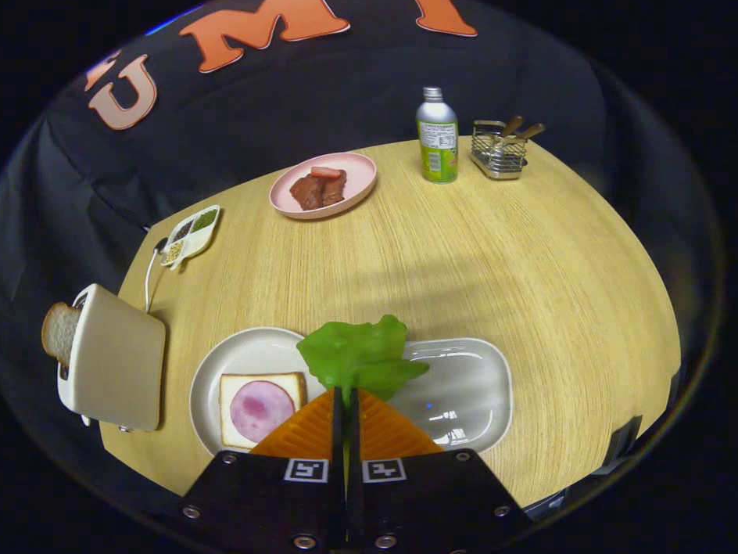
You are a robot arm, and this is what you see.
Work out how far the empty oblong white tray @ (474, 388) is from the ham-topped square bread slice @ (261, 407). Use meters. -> 0.22
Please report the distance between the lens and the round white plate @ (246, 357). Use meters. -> 0.27
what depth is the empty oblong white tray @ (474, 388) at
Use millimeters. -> 212
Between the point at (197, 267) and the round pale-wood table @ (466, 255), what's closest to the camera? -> round pale-wood table @ (466, 255)
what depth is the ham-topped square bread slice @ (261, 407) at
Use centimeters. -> 21
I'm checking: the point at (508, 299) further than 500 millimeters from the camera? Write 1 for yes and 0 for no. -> 0
